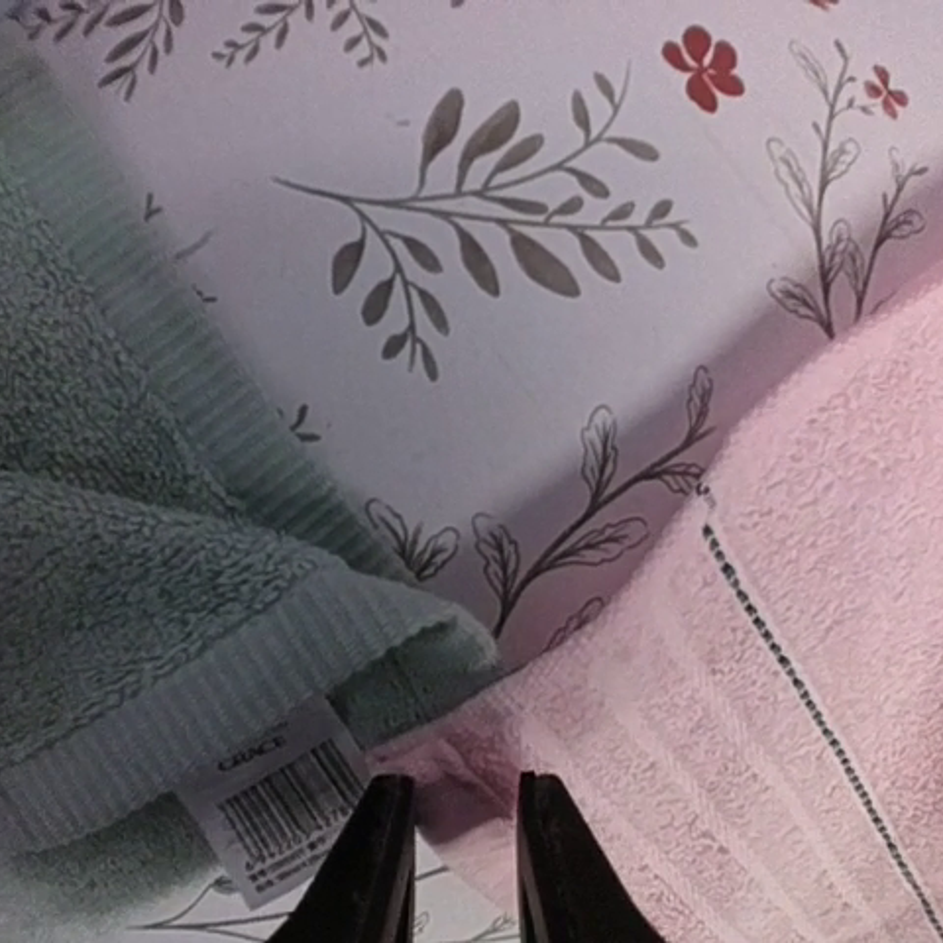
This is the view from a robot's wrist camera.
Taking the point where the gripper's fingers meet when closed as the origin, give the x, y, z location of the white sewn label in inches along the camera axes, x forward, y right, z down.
(0.1, -1.2, 0.3)

